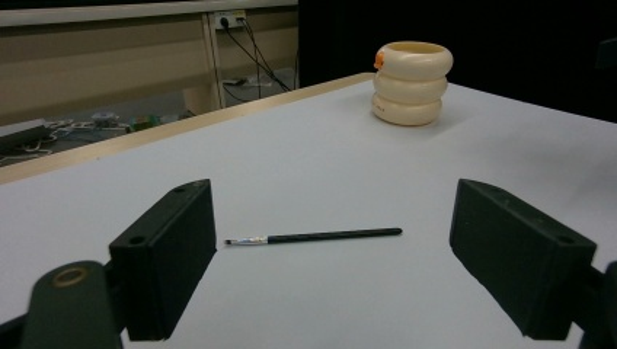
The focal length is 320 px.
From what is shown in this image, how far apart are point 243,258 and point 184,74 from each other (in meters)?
1.605

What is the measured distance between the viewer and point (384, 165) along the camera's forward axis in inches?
14.58

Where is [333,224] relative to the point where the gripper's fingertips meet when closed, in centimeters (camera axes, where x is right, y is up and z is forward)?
(1.3, -3.8, 17.3)

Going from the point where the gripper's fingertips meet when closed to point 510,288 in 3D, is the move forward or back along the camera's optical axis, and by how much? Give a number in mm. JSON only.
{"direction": "back", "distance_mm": 37}

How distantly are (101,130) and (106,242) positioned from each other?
205.3cm

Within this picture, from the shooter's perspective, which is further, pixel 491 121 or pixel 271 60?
pixel 271 60

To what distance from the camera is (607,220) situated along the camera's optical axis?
29.1 centimetres

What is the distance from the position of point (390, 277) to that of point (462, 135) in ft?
0.918

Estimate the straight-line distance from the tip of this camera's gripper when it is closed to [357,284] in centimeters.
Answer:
14.2

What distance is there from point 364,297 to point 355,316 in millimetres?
16

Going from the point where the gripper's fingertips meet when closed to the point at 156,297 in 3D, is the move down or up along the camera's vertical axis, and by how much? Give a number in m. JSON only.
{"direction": "down", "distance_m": 0.017}

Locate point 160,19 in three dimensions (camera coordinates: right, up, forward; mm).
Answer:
(-674, 708, 1429)

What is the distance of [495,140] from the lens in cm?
42.4

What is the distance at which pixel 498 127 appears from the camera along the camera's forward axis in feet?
1.502

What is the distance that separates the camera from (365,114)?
496 millimetres

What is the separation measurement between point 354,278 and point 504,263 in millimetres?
169

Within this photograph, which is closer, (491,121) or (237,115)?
(491,121)

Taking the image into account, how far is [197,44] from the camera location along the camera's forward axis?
1.605 meters

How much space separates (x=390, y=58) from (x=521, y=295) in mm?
394

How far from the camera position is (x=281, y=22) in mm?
1807

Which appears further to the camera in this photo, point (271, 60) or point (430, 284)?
point (271, 60)

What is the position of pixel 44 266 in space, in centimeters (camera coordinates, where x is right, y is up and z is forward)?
(-20.5, -7.1, 24.3)

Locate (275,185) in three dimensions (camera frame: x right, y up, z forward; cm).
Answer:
(-3.5, -1.1, 33.6)

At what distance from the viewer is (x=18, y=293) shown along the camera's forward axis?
0.223 meters

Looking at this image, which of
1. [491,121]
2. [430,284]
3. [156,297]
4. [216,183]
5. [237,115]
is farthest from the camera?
[237,115]

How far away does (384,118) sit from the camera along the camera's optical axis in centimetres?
46.3

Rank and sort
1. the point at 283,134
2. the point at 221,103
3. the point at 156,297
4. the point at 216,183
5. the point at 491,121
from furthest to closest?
1. the point at 221,103
2. the point at 491,121
3. the point at 283,134
4. the point at 216,183
5. the point at 156,297
